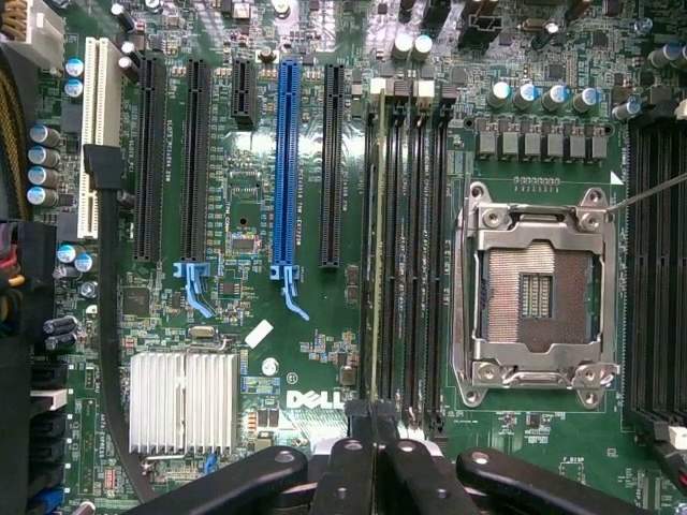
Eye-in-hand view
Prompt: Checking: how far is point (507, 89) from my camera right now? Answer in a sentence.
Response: The camera is 0.188 meters from point (507, 89).

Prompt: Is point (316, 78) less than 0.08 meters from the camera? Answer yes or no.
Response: no

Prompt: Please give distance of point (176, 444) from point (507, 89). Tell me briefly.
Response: Looks like 0.213 meters.

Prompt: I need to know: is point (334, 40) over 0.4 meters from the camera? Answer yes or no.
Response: no

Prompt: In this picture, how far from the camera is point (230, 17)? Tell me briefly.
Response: Looks like 0.194 meters.

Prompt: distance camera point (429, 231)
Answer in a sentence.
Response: Point (429, 231) sits about 0.193 meters away.

